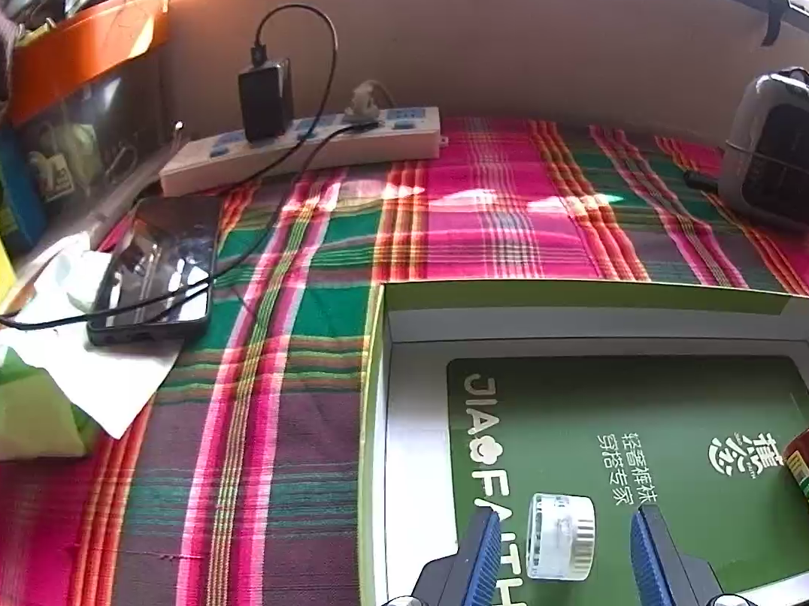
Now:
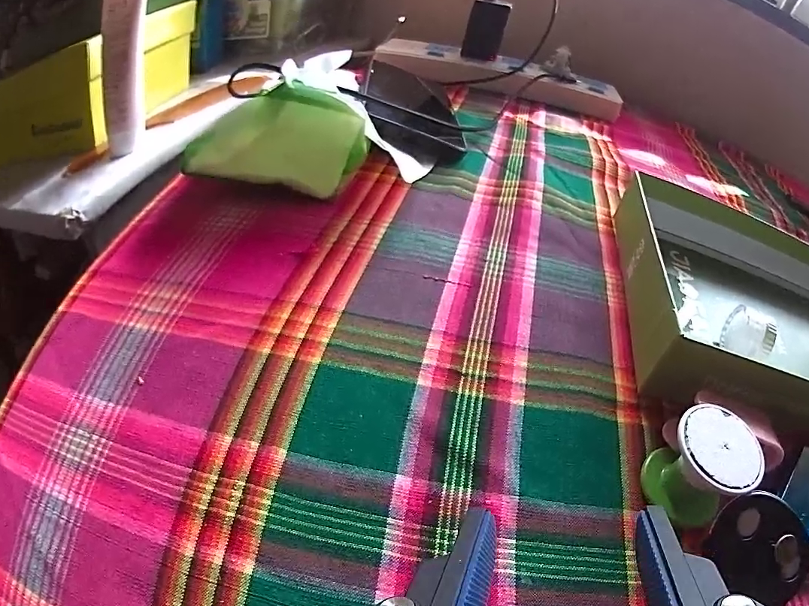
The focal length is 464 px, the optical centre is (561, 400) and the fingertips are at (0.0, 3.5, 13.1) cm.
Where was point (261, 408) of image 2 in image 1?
out of view
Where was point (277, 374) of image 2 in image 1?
out of view
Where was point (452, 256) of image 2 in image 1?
[184, 513]
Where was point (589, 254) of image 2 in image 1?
[339, 442]
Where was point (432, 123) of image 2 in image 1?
[170, 298]
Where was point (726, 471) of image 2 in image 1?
out of view
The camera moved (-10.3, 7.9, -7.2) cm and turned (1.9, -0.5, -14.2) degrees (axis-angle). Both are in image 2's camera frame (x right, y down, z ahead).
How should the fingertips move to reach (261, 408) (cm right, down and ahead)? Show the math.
In image 1: out of view, so can't triangulate
Estimated depth ≈ 13.2 cm
Right of the camera ≈ -10.1 cm
Down from the camera ≈ 0.3 cm
Offset = (right, down, depth) - fingertips = (-10.1, 0.3, 13.2) - (0.0, 3.5, 13.1) = (-10.1, -3.2, 0.1) cm
Between the fingers? no
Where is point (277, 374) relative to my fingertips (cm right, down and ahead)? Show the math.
In image 1: out of view, so can't triangulate
Estimated depth ≈ 14.2 cm
Right of the camera ≈ -10.0 cm
Down from the camera ≈ -0.9 cm
Offset = (right, down, depth) - fingertips = (-10.0, -0.9, 14.2) - (0.0, 3.5, 13.1) = (-10.0, -4.4, 1.1) cm
Between the fingers? no
